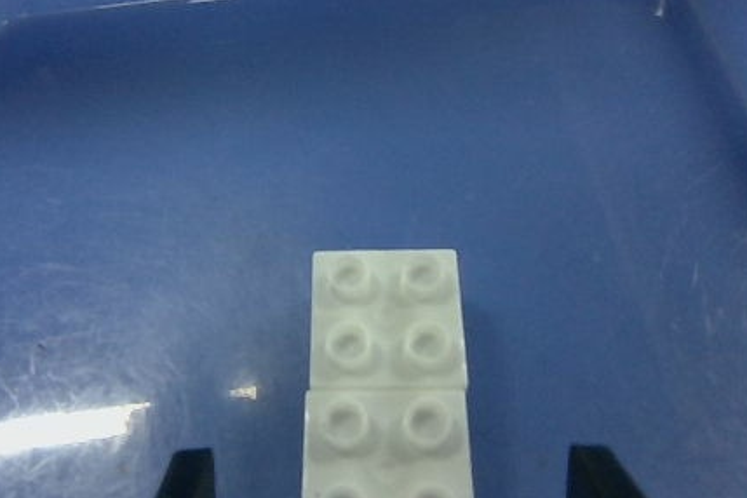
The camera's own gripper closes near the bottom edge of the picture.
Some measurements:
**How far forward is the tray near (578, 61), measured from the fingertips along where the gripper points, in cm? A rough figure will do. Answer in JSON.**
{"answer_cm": 9}

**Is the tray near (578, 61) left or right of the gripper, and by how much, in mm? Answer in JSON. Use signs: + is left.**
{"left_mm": -61}

